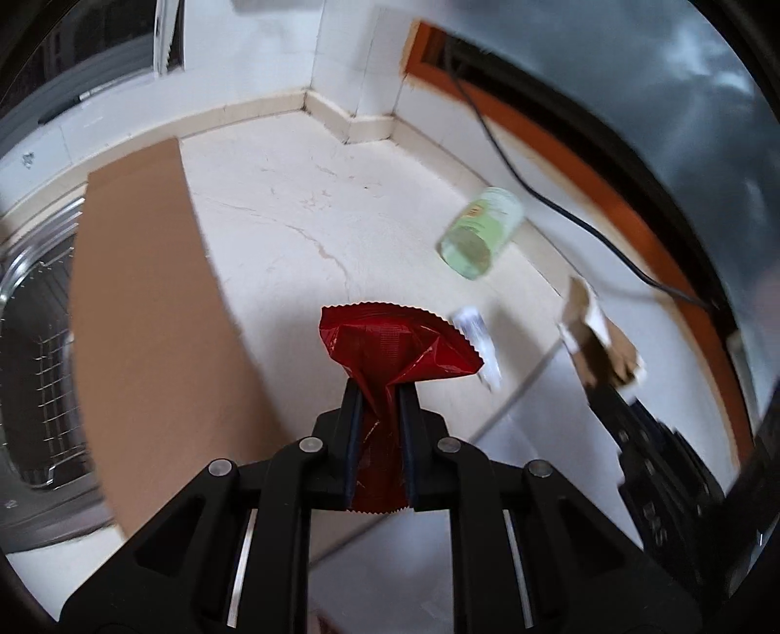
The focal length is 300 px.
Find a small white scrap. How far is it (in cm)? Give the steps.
Location: (467, 320)
Opposite edges: (461, 308), (500, 386)
Span in pixels = √((500 - 461)² + (386 - 308)²) = 87 px
Actual span ≈ 8.4 cm
Depth = focal length × actual span / span in pixels = 300 × 8.4 / 87 = 29.0 cm
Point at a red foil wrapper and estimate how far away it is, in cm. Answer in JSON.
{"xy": [385, 346], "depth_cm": 12.1}
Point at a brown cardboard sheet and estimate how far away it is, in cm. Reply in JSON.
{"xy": [171, 397], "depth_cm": 18.4}
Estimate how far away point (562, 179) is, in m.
0.292
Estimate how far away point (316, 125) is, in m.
0.440
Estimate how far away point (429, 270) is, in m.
0.311
